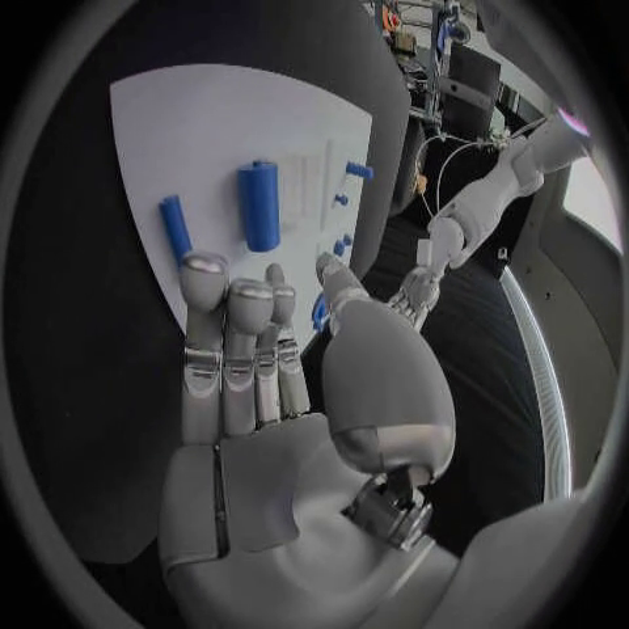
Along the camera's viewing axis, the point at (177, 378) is 14.4 centimeters out.
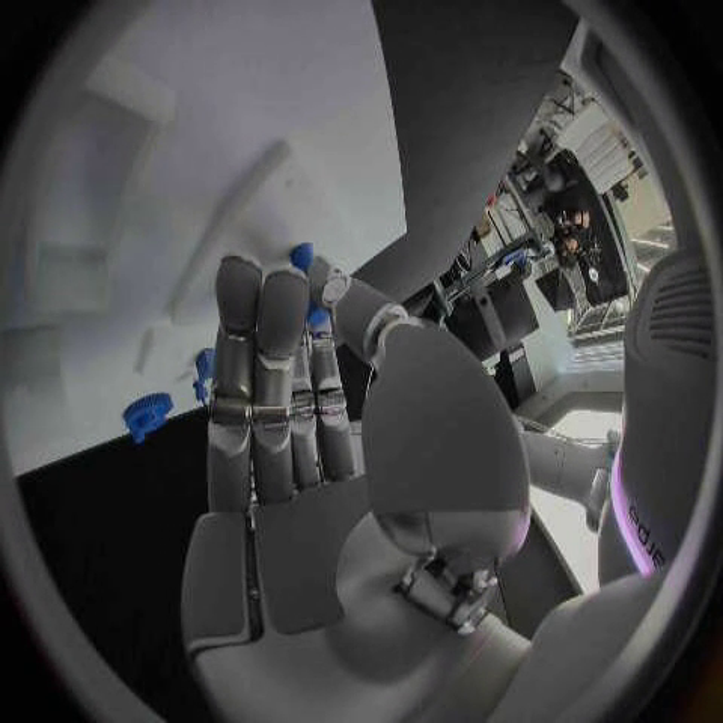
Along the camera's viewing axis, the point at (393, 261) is 27.0 centimeters out.
